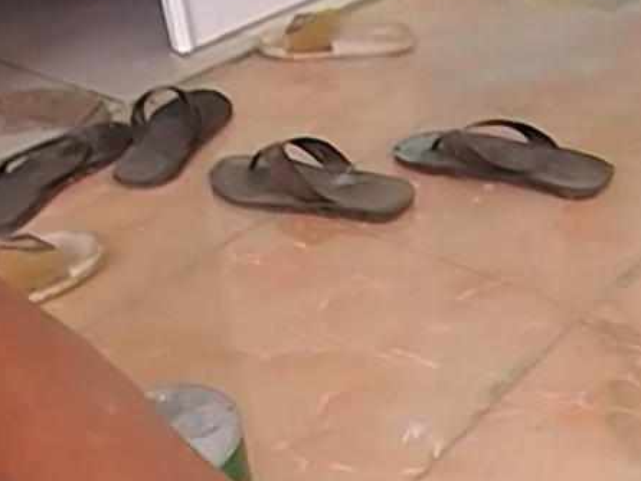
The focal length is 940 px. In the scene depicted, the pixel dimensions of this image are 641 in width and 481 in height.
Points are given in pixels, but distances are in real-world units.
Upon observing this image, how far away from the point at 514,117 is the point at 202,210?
43.4 cm

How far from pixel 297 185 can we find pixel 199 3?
71.3cm

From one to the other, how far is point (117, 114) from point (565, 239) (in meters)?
0.76

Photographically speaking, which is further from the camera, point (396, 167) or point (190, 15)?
point (190, 15)

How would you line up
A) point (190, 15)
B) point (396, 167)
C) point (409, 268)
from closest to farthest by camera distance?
point (409, 268) → point (396, 167) → point (190, 15)

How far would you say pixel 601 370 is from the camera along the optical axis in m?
0.82

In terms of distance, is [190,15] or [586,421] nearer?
[586,421]

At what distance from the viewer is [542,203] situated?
3.622ft

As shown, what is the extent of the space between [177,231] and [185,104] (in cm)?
30.4

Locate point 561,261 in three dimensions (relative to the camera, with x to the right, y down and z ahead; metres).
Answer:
(0.259, 0.022, 0.997)

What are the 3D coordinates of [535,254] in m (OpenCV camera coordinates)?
(0.237, 0.015, 1.022)

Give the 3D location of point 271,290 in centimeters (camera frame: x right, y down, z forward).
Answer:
(-5.3, 5.4, 103.0)

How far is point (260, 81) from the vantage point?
64.34 inches

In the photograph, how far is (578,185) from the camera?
1083 mm

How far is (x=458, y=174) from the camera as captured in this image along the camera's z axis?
1178 millimetres

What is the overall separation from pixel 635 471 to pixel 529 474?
3.27 inches

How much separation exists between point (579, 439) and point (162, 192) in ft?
2.27

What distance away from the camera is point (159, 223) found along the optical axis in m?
1.20

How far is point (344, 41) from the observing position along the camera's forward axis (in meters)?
1.63

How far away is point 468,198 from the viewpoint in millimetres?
1152

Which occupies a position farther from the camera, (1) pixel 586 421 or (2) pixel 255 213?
(2) pixel 255 213

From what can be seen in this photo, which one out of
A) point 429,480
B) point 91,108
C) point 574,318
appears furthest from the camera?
point 91,108

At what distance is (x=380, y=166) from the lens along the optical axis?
4.215 ft
